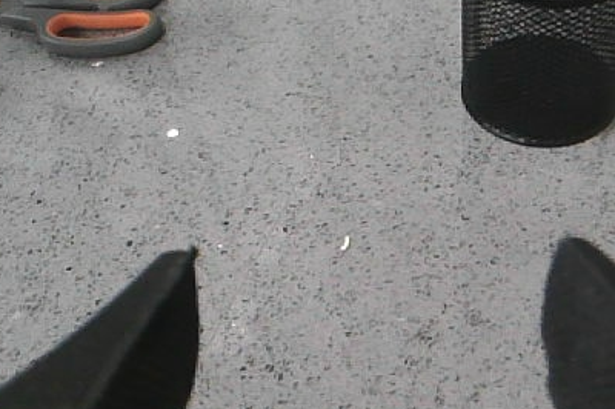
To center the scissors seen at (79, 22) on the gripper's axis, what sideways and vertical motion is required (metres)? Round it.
left: 0.17m; down: 0.05m
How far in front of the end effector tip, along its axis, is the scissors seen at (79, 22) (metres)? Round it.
~0.34m
